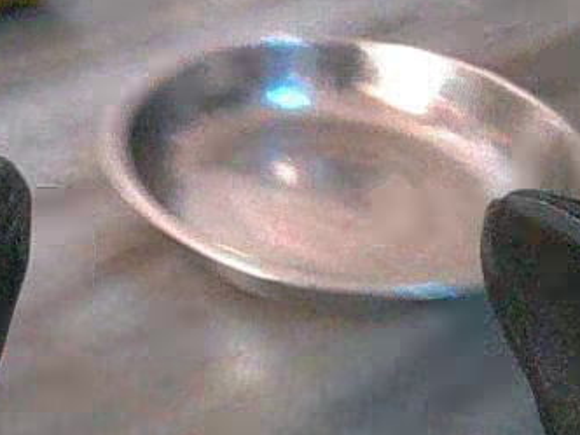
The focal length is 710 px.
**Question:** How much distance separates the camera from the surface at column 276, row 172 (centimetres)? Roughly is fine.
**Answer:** About 27 cm from the camera.

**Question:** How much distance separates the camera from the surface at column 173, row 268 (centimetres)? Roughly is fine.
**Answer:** It's about 22 cm away.

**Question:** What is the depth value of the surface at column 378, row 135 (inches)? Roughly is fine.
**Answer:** Roughly 12 in.

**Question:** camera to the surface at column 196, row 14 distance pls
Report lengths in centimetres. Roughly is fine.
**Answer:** I'd say 40 cm.

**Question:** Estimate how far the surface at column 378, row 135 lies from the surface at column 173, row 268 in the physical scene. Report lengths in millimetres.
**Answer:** The distance is about 111 mm.

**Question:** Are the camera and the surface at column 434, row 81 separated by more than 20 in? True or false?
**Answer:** False

